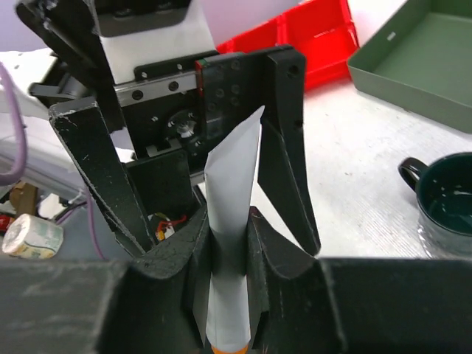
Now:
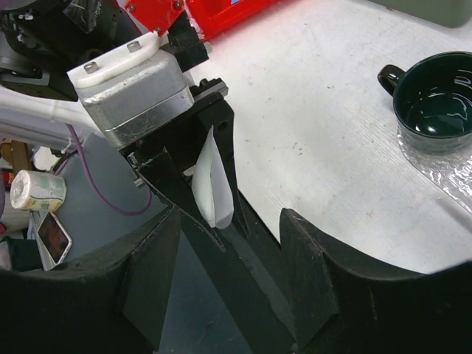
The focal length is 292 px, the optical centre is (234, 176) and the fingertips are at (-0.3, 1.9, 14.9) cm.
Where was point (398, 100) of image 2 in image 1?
[421, 192]
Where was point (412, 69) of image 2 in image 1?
[436, 163]
